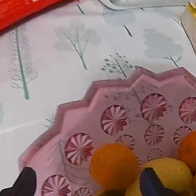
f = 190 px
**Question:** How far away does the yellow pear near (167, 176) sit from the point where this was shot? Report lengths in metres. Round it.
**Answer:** approx. 0.14 m

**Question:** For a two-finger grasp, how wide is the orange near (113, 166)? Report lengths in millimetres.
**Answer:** approx. 42 mm

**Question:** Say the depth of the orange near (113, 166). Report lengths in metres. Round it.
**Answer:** approx. 0.15 m

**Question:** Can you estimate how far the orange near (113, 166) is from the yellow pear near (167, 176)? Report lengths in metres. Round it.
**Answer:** approx. 0.04 m

